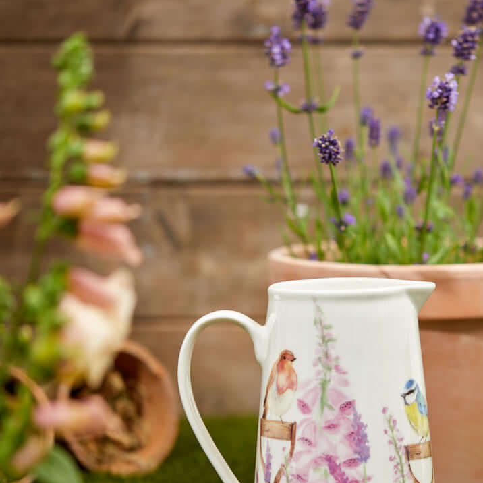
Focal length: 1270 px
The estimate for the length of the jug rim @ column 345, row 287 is 4.2 inches.
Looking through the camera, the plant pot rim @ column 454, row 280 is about 36.0 inches away.
